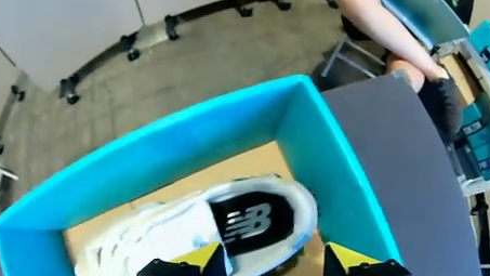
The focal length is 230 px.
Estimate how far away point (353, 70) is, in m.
1.32
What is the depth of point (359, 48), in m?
1.42
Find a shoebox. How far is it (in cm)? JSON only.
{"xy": [283, 114], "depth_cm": 22.8}
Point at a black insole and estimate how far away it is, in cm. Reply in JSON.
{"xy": [254, 220], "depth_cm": 17.5}
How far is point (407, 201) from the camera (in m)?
0.32
